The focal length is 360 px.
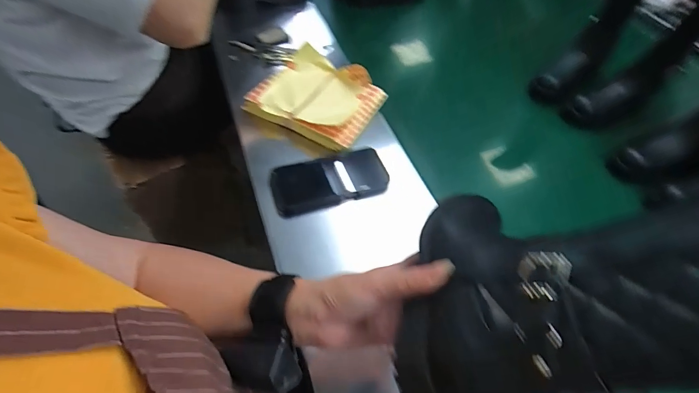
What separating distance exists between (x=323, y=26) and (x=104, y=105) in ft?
1.578

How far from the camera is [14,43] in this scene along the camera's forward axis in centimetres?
54.1

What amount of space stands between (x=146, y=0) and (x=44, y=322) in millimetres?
423

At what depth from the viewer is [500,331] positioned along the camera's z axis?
22.1 centimetres

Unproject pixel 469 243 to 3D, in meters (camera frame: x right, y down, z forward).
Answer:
(0.096, 0.038, 0.289)

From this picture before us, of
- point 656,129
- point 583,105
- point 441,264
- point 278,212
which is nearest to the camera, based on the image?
point 441,264

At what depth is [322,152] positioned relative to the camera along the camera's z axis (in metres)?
0.575

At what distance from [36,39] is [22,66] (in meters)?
0.055

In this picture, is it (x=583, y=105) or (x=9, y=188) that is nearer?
(x=9, y=188)

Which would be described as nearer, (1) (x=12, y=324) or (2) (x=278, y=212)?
(1) (x=12, y=324)

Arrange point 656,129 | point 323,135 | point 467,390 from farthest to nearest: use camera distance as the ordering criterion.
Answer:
point 656,129 → point 323,135 → point 467,390

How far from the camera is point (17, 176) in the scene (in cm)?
23.4

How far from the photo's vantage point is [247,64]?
0.690 metres

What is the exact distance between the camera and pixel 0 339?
0.171 meters

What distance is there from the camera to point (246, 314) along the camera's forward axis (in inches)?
12.50

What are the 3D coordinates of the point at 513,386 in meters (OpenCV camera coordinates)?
(0.094, 0.109, 0.206)

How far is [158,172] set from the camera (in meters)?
0.813

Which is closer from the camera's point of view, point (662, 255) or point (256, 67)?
point (662, 255)

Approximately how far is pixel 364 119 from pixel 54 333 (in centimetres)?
48.7

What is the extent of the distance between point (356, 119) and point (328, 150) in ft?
0.227

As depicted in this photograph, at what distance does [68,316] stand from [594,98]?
2.821ft

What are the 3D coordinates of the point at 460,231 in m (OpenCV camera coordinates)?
(0.095, 0.030, 0.307)

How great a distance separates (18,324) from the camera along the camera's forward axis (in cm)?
18.0
